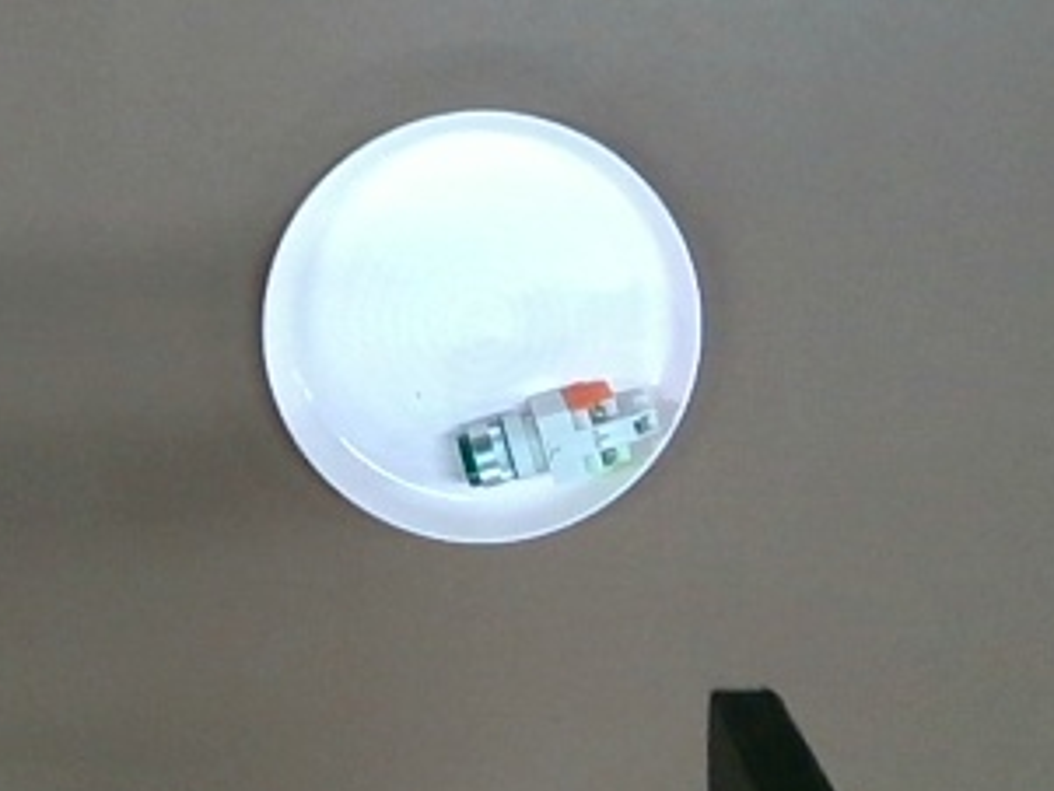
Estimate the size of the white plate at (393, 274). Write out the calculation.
True size ≈ 18.6 cm
Edges: (327, 481), (636, 171)
Apparent size = sqrt((636 - 327)^2 + (481 - 171)^2) = 438 px
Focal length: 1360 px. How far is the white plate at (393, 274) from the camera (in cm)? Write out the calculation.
Distance = focal length * true size / apparent size = 1360 * 18.6 / 438 = 57.8 cm
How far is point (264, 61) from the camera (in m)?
0.577
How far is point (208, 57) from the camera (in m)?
0.577
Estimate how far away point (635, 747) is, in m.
0.608
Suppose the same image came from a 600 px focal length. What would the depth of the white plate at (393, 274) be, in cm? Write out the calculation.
Distance = focal length * true size / apparent size = 600 * 18.6 / 438 = 25.5 cm
